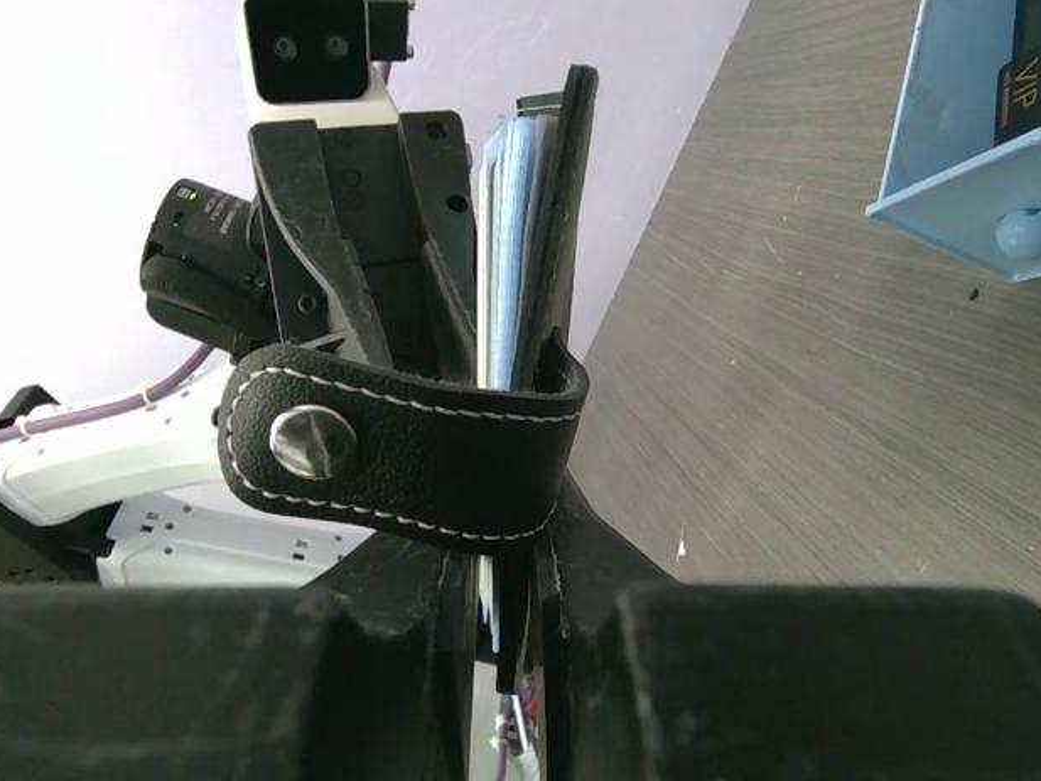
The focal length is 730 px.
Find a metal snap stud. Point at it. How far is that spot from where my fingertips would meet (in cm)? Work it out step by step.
Where the fingertips would meet: at (507, 461), depth: about 14.9 cm
Metal snap stud: at (306, 441), depth: about 8.6 cm
Ahead = object depth - fingertip depth = 8.6 - 14.9 = -6.3 cm
Right of the fingertips: about -2.2 cm
Down from the fingertips: about -0.9 cm
Distance = sqrt(ahead^2 + right^2 + down^2) = sqrt((-6.3)^2 + (-2.2)^2 + (-0.9)^2) = 6.7 cm
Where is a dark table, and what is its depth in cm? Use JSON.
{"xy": [849, 478], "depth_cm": 35.1}
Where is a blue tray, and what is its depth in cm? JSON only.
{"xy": [984, 191], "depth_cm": 25.0}
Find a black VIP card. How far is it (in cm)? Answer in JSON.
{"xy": [1035, 63], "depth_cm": 29.1}
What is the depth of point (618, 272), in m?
0.792
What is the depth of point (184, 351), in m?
0.742
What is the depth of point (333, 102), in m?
0.265
